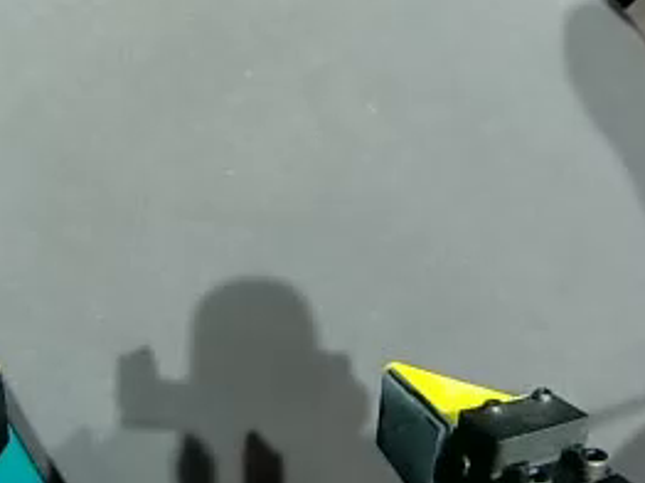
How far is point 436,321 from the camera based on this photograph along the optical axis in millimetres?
315

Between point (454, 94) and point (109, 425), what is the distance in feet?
1.014

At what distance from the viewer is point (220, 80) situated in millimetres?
321

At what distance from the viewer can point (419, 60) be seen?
35.5 cm

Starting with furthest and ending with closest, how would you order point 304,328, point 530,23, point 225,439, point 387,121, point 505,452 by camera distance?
1. point 530,23
2. point 387,121
3. point 304,328
4. point 225,439
5. point 505,452

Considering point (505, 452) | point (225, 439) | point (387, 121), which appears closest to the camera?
point (505, 452)

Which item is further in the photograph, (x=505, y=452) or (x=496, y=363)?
(x=496, y=363)

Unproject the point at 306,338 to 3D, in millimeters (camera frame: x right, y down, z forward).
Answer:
(-8, 56, 297)

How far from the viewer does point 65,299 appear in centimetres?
27.1

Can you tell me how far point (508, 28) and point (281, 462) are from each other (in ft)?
1.168

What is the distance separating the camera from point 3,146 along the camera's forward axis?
28.1cm

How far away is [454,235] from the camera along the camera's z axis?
1.081 ft

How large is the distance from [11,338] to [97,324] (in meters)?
0.054

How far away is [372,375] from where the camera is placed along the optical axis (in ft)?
0.982

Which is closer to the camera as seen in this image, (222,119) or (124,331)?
(124,331)

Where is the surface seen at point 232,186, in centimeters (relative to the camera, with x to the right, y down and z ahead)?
(-5.4, -3.3, 30.7)

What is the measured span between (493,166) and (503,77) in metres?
0.076

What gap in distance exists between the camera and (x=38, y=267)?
0.890 ft

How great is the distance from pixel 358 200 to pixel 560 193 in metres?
0.158

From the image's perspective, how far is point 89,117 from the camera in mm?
297

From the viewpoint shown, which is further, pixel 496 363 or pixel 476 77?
pixel 476 77

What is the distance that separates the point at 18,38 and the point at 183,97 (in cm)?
13.2

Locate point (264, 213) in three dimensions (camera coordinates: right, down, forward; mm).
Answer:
(-34, -17, 308)
